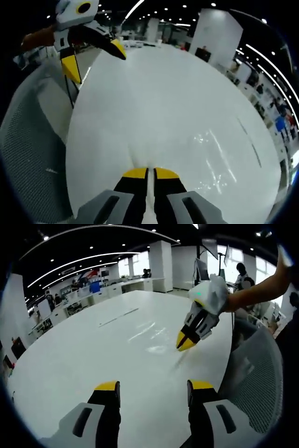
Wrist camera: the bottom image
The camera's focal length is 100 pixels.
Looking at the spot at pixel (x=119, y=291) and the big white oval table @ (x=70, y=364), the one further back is the spot at pixel (x=119, y=291).
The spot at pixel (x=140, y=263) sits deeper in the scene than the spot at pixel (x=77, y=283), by 958 mm.
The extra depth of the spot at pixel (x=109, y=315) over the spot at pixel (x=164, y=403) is 421 mm.
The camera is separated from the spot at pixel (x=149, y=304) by 696 mm.
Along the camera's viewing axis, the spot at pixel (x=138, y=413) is 169 mm out.
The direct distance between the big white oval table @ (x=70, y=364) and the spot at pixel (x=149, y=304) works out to 616 mm.
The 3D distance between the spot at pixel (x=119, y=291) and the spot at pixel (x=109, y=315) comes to 2172 mm.
